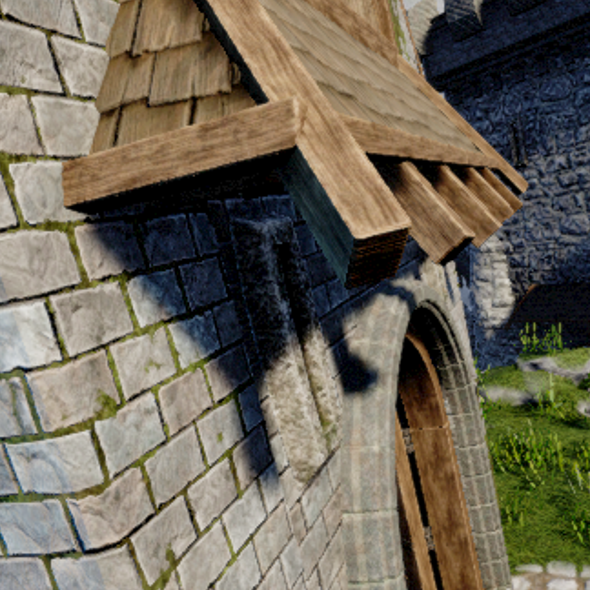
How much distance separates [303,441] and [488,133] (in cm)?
2275

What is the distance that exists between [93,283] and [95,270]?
0.04 metres

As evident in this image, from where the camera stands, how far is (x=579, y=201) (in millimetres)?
20406

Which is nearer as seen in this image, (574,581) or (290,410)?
(290,410)

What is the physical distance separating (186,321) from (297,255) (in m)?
0.92

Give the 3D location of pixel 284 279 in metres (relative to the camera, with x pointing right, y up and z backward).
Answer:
(-0.03, 0.07, -2.95)

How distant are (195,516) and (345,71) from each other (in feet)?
7.08

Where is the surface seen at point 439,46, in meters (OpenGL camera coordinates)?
(5.95, 9.97, -23.31)

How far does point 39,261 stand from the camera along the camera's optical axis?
1712mm

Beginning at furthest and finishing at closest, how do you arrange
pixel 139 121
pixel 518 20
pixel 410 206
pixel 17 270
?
pixel 518 20 → pixel 410 206 → pixel 139 121 → pixel 17 270

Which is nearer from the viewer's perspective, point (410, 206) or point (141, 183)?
point (141, 183)

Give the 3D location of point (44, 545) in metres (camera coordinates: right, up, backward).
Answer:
(-0.72, -0.75, -1.83)

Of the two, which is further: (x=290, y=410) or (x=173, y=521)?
(x=290, y=410)

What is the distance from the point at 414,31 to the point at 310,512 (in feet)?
79.7

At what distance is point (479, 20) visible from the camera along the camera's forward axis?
21204 millimetres

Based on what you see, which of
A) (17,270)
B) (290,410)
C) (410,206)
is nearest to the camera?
(17,270)

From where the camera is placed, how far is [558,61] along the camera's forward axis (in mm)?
19932

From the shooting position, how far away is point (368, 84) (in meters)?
3.38

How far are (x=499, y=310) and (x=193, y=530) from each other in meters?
23.8

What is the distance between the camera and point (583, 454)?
28.5 feet

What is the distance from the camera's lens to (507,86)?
2179 centimetres

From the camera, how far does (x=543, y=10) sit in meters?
19.5

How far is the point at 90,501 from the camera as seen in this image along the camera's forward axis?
68.8 inches
